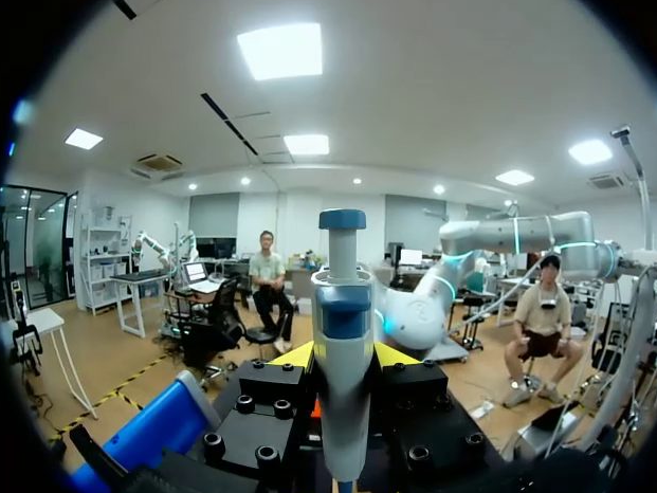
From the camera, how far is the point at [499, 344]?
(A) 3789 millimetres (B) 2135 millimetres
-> B
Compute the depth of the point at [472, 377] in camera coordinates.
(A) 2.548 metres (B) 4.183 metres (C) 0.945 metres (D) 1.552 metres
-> D
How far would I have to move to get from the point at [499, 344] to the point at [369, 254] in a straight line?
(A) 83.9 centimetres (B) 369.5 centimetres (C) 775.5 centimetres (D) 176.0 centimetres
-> B
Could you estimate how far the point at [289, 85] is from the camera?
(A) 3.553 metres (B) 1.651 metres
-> B
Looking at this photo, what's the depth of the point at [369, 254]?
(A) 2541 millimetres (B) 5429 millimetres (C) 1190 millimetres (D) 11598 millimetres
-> B
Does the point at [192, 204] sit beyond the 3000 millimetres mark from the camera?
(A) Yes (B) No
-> A
